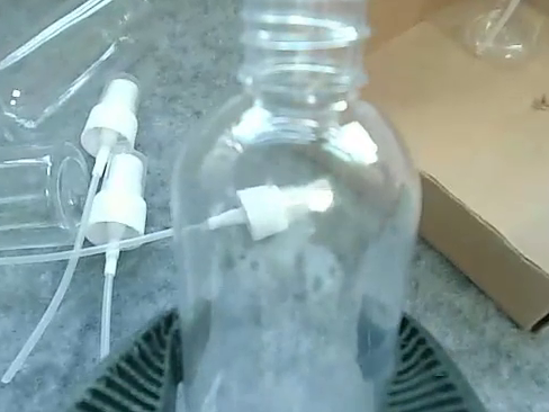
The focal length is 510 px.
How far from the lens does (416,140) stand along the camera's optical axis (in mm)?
235

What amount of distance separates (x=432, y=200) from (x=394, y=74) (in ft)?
0.326

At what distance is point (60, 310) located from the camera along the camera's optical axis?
0.202m

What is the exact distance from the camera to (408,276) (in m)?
0.196

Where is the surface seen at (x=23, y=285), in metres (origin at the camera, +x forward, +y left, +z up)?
(0.210, 0.105, -0.033)

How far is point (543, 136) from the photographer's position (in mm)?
231

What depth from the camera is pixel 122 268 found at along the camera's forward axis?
21.1 cm

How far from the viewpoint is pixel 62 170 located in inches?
9.51

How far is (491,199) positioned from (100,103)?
18.3 centimetres

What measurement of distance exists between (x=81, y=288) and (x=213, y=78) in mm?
128

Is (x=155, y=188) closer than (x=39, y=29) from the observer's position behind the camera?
Yes

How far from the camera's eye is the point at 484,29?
271 mm

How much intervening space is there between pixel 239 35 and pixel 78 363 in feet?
0.621

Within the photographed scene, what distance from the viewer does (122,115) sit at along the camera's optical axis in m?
0.235

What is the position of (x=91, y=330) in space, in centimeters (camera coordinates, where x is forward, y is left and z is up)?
(19.7, 7.1, -4.9)

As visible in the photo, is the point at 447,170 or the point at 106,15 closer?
the point at 447,170

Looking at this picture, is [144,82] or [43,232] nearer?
[43,232]
